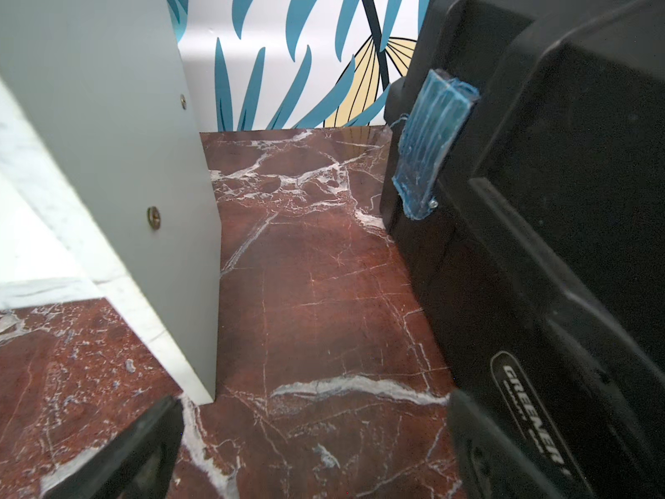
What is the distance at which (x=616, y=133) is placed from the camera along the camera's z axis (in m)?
0.09

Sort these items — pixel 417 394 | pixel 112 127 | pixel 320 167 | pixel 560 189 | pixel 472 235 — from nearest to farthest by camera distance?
pixel 112 127, pixel 560 189, pixel 472 235, pixel 417 394, pixel 320 167

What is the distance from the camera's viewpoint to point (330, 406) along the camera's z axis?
0.17 metres

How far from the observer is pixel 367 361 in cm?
19.4

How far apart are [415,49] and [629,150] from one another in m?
0.13

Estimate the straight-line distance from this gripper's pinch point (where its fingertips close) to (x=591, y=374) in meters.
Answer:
0.09

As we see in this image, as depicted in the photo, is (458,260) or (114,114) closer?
(114,114)

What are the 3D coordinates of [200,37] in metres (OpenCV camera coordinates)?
(-0.161, -0.240, 0.326)

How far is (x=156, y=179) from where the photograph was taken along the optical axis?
4.30 inches

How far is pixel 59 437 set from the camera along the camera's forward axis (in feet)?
0.48

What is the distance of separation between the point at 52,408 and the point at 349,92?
440 millimetres

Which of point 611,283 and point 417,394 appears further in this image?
point 417,394

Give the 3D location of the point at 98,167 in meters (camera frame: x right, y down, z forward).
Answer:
(-0.062, -0.020, 0.069)

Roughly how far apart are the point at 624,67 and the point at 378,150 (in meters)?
0.30

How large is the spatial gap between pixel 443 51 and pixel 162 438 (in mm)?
208

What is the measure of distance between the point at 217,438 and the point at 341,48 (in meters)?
0.42

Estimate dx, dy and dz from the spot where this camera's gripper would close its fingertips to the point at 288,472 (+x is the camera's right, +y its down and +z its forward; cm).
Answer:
(-1.8, 6.3, 5.6)

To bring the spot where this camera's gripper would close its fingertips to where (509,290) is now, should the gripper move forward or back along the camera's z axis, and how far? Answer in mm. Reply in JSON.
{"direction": "forward", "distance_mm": 29}

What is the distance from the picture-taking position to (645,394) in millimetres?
85

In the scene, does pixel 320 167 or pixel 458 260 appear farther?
pixel 320 167

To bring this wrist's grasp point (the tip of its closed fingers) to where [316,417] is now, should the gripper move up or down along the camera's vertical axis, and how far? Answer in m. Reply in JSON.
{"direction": "down", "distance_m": 0.045}

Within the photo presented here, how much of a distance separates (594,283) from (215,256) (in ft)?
0.70

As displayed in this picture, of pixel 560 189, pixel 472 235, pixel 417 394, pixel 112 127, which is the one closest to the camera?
pixel 112 127

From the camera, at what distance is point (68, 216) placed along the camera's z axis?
0.06 m

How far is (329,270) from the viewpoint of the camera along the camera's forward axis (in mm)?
240

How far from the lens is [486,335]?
0.488 ft

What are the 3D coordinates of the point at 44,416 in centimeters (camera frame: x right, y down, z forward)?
(-16.9, 9.1, 15.3)
